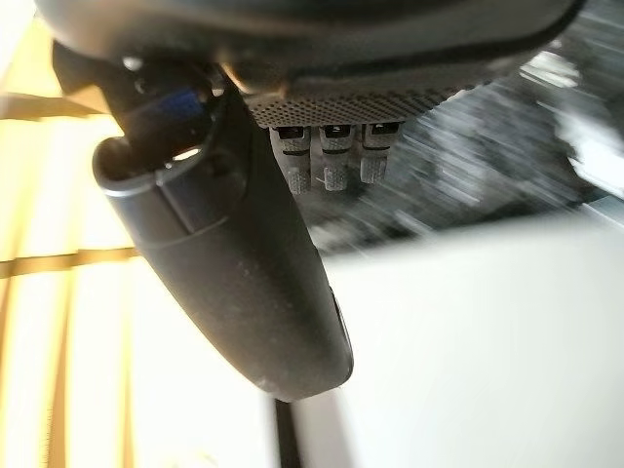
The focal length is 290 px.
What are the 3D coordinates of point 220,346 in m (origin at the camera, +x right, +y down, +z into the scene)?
(-0.024, 0.027, 0.077)

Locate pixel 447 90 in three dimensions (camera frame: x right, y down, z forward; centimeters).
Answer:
(3.1, -3.5, 6.7)

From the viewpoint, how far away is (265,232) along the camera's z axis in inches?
2.41

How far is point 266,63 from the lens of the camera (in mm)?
50

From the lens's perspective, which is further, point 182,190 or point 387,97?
point 387,97

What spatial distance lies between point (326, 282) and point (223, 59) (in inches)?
2.34

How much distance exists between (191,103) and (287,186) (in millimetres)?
26

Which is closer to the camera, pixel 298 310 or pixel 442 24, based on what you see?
pixel 442 24

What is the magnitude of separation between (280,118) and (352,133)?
7.0 centimetres

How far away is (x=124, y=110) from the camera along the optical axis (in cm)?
4.9

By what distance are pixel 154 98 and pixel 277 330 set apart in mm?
55

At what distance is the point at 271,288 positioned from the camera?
0.07 metres

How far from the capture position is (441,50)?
0.169ft

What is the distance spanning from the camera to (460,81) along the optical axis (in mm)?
62

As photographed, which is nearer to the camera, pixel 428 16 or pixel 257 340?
pixel 428 16

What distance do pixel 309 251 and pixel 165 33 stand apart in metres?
0.05

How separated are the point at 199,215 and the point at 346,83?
0.128ft

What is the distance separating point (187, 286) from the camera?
6.3 centimetres

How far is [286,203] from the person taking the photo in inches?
2.61

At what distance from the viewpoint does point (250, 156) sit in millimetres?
56

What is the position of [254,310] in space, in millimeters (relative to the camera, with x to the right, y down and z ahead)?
(-13, 16, 70)
